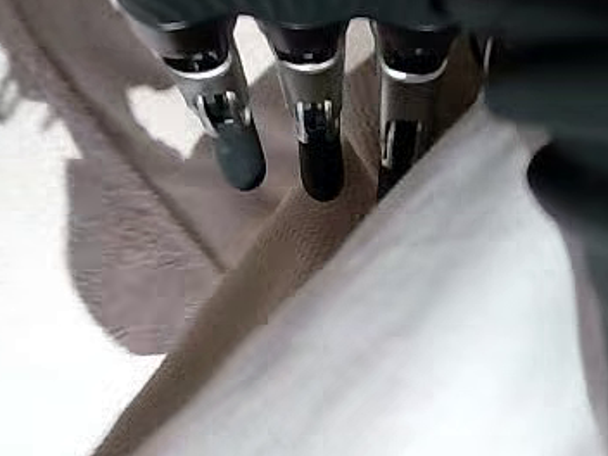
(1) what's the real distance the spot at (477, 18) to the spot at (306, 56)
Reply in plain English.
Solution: About 8.7 cm.
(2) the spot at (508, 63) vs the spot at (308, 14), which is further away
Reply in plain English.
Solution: The spot at (308, 14) is the more distant one.
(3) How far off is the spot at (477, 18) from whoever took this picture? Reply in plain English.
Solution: I'd estimate 7.3 cm.
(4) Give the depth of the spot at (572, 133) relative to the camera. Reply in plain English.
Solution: That's 6.5 cm.
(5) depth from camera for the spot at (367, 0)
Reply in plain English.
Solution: Maybe 9.1 cm.
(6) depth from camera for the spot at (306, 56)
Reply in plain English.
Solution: I'd estimate 15.5 cm.
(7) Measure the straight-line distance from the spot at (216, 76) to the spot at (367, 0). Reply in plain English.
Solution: I'd say 8.4 cm.
